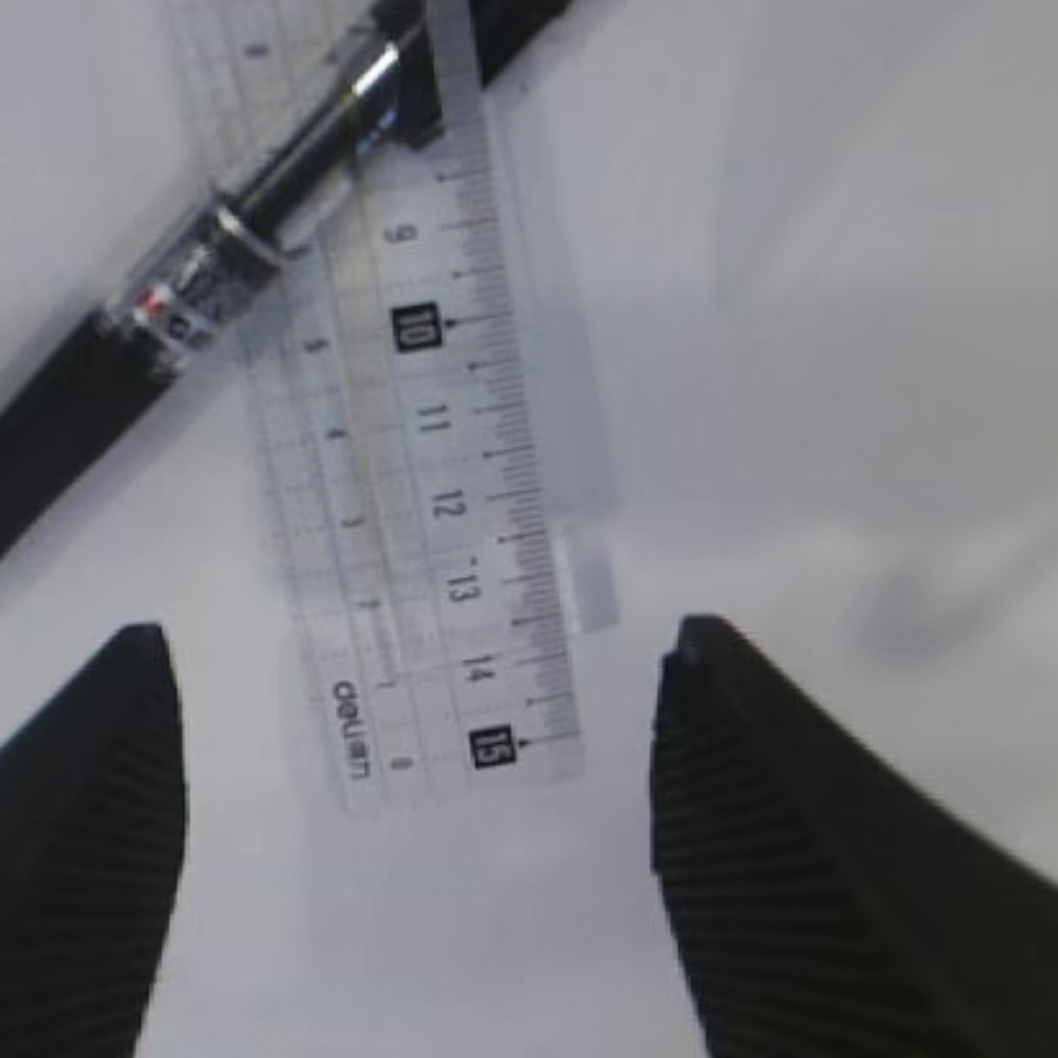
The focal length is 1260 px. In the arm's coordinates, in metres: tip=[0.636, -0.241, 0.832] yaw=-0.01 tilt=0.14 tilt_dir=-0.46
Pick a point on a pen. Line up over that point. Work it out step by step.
Pen: pixel (283, 209)
Where the gripper would land: (375, 491)
Error right in the image ≈ -0.008 m
Error up in the image ≈ 0.035 m
Image right, in the arm's axes = (cos(yaw), sin(yaw)) = (cos(-0.01), sin(-0.01)) = (1.000, -0.010)
Image up, in the arm's axes = (-sin(yaw), cos(yaw)) = (0.010, 1.000)
Move = error right × image right + error up × image up = -0.008 × (1.000, -0.010) + 0.035 × (0.010, 1.000) = (-0.008, 0.035) m
New position = tip + move = (0.636, -0.241) + (-0.008, 0.035) = (0.628, -0.206) m
Length of the move = √((-0.008)² + 0.035²) = 0.036 m
Lined up before moving (within 0.02 m)? 0.036 ≥ 0.02, so no
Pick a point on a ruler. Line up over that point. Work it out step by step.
Ruler: pixel (409, 317)
Where the gripper would land: (375, 491)
Error right in the image ≈ 0.005 m
Error up in the image ≈ 0.021 m
Image right, in the arm's axes = (cos(yaw), sin(yaw)) = (cos(-0.01), sin(-0.01)) = (1.000, -0.010)
Image up, in the arm's axes = (-sin(yaw), cos(yaw)) = (0.010, 1.000)
Move = error right × image right + error up × image up = 0.005 × (1.000, -0.010) + 0.021 × (0.010, 1.000) = (0.005, 0.021) m
New position = tip + move = (0.636, -0.241) + (0.005, 0.021) = (0.641, -0.220) m
Length of the move = √(0.005² + 0.021²) = 0.022 m
Lined up before moving (within 0.02 m)? 0.022 ≥ 0.02, so no
